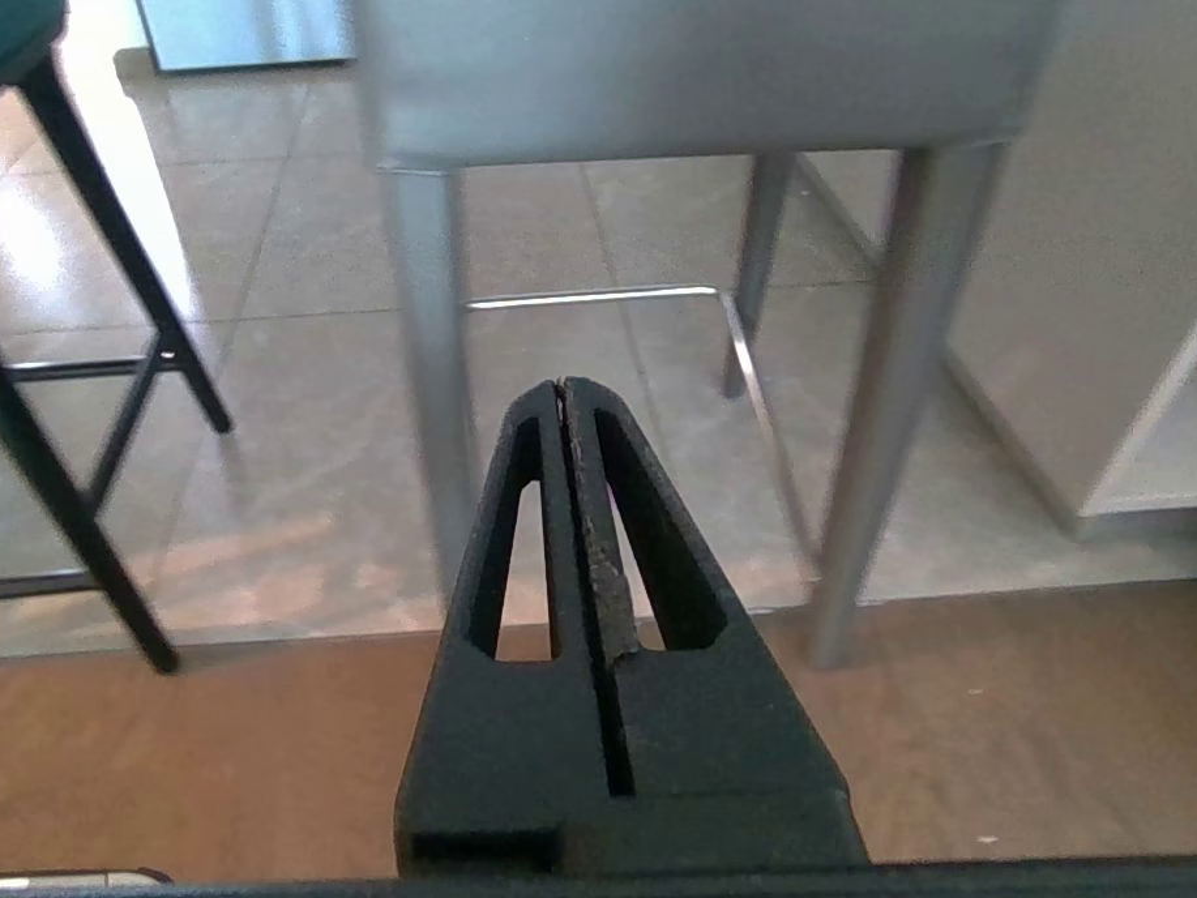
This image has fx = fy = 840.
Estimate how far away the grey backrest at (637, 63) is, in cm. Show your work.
Physical size ≈ 37.3 cm
Edges: (358, 63), (1039, 63)
Size in the image = 1039 − 358 = 681 px
Depth = focal length × physical size / size in the image = 840 × 37.3 / 681 = 46.0 cm
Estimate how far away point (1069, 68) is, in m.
0.794
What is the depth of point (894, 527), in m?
0.956
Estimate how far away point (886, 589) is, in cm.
89.1
